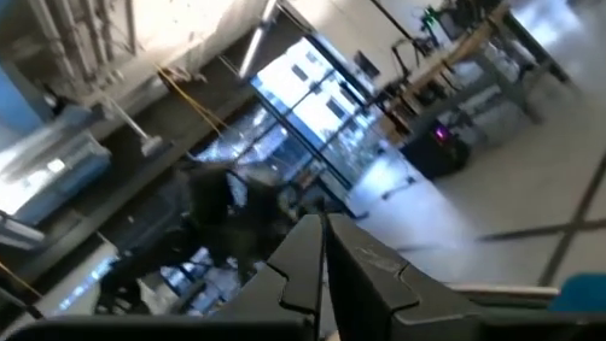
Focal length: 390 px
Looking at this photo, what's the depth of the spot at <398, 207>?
390 cm
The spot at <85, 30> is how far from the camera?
307 cm
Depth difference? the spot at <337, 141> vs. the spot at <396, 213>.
107 cm
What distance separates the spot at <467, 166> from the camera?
343 cm
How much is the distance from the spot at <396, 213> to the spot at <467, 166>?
80 cm
